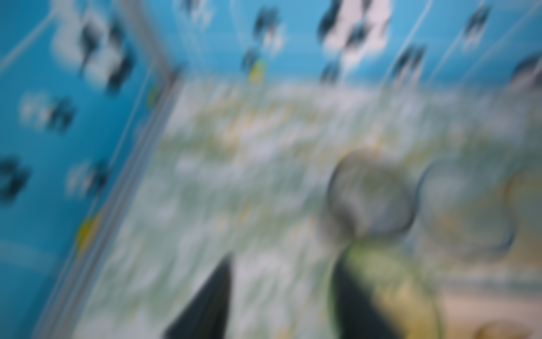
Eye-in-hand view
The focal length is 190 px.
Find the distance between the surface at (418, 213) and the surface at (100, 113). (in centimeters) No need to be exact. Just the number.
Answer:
51
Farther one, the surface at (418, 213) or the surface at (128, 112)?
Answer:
surface at (128, 112)
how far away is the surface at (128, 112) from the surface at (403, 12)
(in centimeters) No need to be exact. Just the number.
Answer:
62
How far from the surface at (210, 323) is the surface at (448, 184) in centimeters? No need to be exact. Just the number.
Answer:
27
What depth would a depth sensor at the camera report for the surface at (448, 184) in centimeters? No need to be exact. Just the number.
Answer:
21
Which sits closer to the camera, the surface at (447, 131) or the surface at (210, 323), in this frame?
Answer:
surface at (210, 323)
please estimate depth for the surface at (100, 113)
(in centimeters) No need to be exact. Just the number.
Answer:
36
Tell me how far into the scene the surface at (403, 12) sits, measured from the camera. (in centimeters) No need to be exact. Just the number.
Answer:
37
